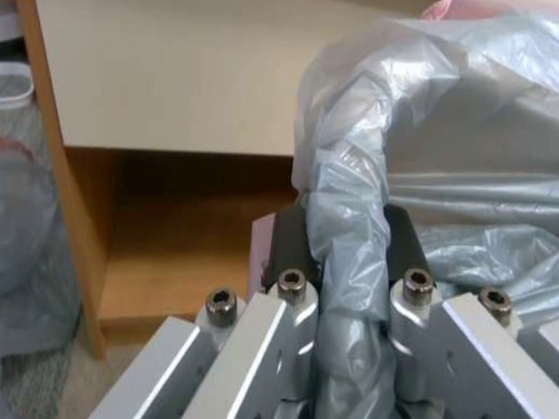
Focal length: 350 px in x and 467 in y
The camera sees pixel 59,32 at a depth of 28 centimeters.
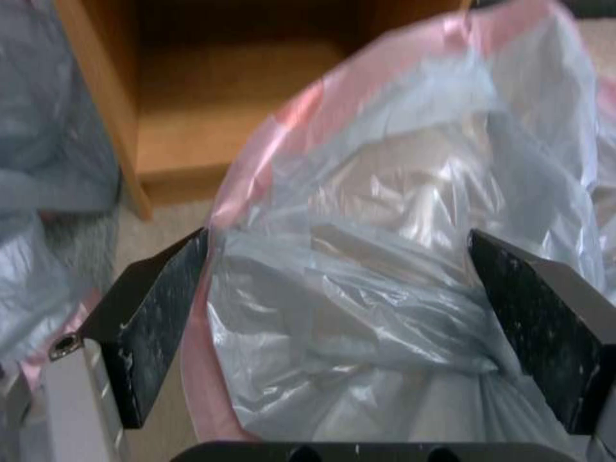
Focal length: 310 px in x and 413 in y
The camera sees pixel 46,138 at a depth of 40 centimeters.
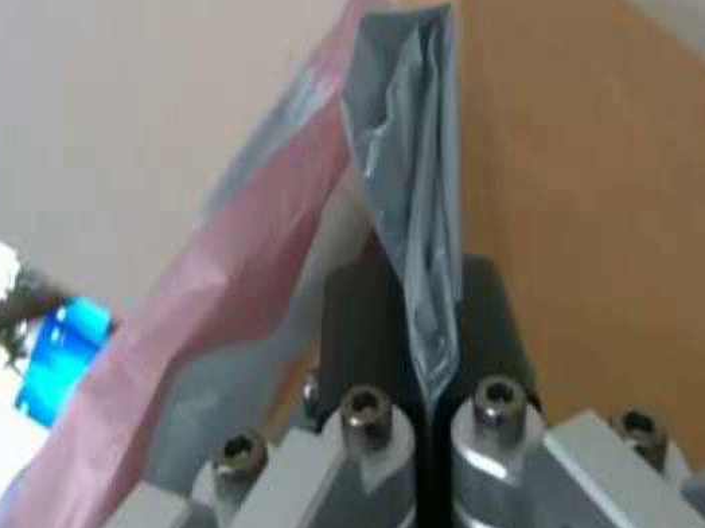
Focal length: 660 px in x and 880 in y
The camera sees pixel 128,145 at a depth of 52 centimeters.
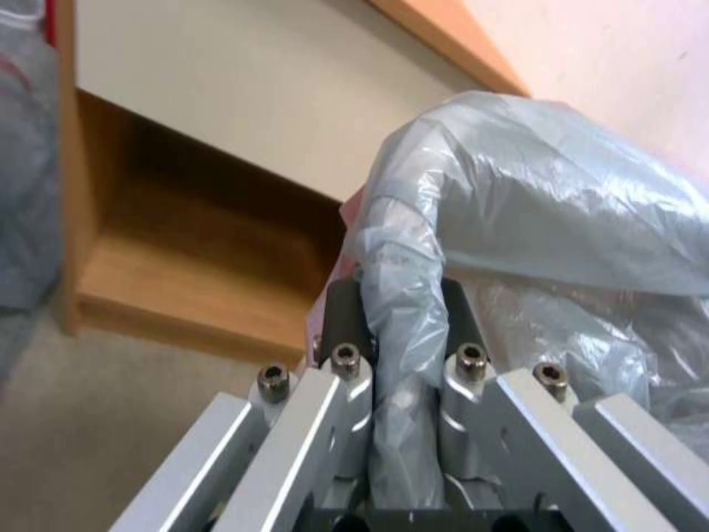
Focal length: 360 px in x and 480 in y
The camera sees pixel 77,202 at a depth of 35 centimeters.
